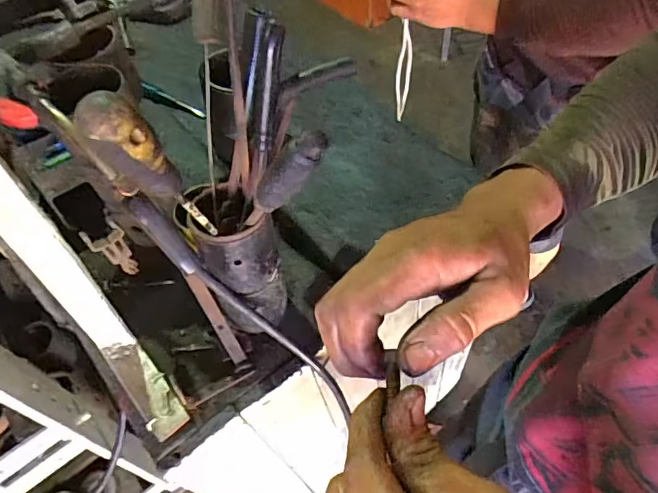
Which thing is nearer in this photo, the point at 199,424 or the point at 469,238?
the point at 469,238

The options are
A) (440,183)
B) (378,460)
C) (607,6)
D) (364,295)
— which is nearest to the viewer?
(378,460)

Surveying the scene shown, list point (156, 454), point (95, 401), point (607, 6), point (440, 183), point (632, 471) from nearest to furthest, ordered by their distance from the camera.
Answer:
point (632, 471)
point (156, 454)
point (607, 6)
point (440, 183)
point (95, 401)

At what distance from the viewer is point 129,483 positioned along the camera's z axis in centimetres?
127.5

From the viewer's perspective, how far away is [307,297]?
657 millimetres

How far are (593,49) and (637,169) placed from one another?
36.8cm

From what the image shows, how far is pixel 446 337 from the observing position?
0.246 metres

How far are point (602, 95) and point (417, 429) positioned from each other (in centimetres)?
28.1

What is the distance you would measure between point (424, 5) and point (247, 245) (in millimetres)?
460

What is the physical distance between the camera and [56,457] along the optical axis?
886 mm

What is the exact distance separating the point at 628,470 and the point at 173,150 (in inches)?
29.27

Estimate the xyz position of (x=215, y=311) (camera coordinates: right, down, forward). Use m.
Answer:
(-0.128, 0.073, 0.584)

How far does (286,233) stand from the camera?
70.8 centimetres

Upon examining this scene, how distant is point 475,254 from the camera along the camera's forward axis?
0.840 ft

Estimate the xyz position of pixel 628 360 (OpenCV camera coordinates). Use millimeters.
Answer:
(167, 64, 278)

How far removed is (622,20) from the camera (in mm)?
613

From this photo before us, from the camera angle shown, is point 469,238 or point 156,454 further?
point 156,454

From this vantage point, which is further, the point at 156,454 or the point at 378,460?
the point at 156,454

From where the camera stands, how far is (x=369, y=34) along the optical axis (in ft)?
7.810

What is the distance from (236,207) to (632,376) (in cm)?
38.3

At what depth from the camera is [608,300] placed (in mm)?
427

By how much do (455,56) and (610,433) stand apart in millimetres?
2245

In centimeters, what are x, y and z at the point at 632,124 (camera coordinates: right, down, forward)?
(20.9, -8.4, 34.3)
